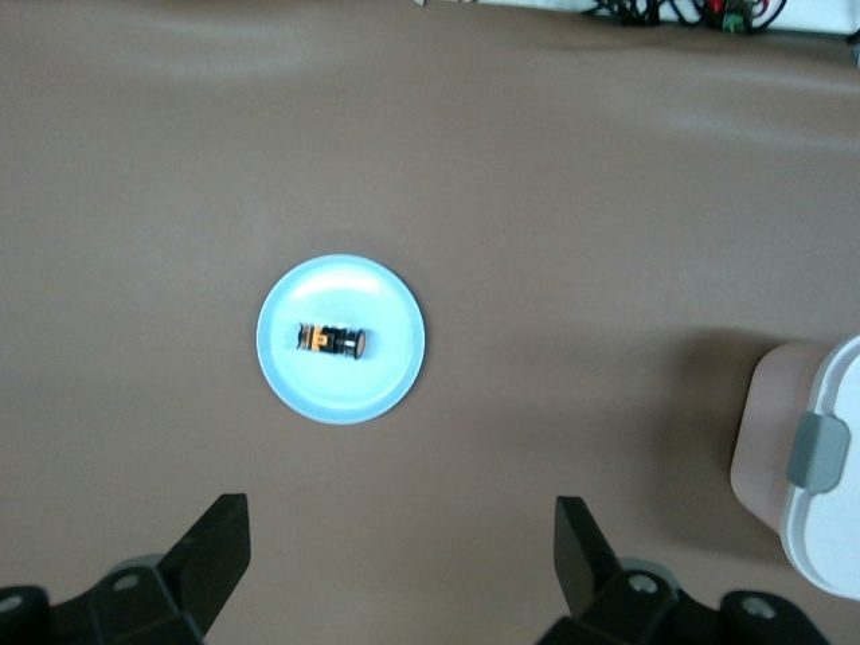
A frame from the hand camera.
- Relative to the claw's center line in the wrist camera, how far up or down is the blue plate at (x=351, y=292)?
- 6.5 cm up
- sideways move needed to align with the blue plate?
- 8.3 cm to the left
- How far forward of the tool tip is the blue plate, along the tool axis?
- 42.6 cm
